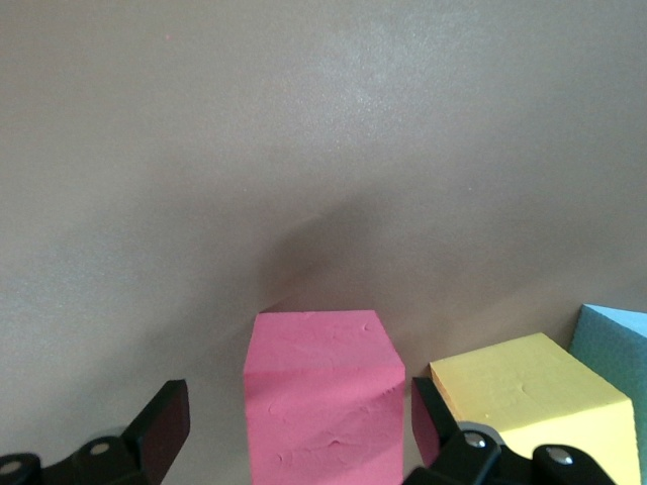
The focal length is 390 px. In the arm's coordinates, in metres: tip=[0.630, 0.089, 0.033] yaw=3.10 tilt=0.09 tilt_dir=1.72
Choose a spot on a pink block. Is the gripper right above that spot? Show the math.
Pink block: at (325, 371)
Spot straight below the gripper: (300, 386)
Error right in the image ≈ 0.010 m
Error up in the image ≈ 0.019 m
Image right, in the arm's axes = (cos(yaw), sin(yaw)) = (cos(3.10), sin(3.10)) = (-0.999, 0.042)
Image up, in the arm's axes = (-sin(yaw), cos(yaw)) = (-0.042, -0.999)
Move = error right × image right + error up × image up = 0.010 × (-0.999, 0.042) + 0.019 × (-0.042, -0.999) = (-0.011, -0.019) m
Target = tip + move = (0.630, 0.089) + (-0.011, -0.019) = (0.619, 0.070) m
Distance to move = √((-0.011)² + (-0.019)²) = 0.022 m
Lined up (within 0.02 m)? 0.022 ≥ 0.02, so no
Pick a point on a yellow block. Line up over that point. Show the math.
Yellow block: at (524, 388)
Spot straight below the gripper: (300, 386)
Error right in the image ≈ 0.101 m
Error up in the image ≈ -0.010 m
Image right, in the arm's axes = (cos(yaw), sin(yaw)) = (cos(3.10), sin(3.10)) = (-0.999, 0.042)
Image up, in the arm's axes = (-sin(yaw), cos(yaw)) = (-0.042, -0.999)
Move = error right × image right + error up × image up = 0.101 × (-0.999, 0.042) + (-0.010) × (-0.042, -0.999) = (-0.100, 0.014) m
Target = tip + move = (0.630, 0.089) + (-0.100, 0.014) = (0.530, 0.103) m
Distance to move = √((-0.100)² + 0.014²) = 0.101 m
Already lined up (within 0.02 m)? 0.101 ≥ 0.02, so no
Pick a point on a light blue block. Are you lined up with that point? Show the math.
Light blue block: at (610, 341)
Spot straight below the gripper: (300, 386)
Error right in the image ≈ 0.149 m
Error up in the image ≈ 0.006 m
Image right, in the arm's axes = (cos(yaw), sin(yaw)) = (cos(3.10), sin(3.10)) = (-0.999, 0.042)
Image up, in the arm's axes = (-sin(yaw), cos(yaw)) = (-0.042, -0.999)
Move = error right × image right + error up × image up = 0.149 × (-0.999, 0.042) + 0.006 × (-0.042, -0.999) = (-0.149, 0.000) m
Target = tip + move = (0.630, 0.089) + (-0.149, 0.000) = (0.481, 0.089) m
Distance to move = √((-0.149)² + 0.000²) = 0.149 m
Lined up (within 0.02 m)? 0.149 ≥ 0.02, so no
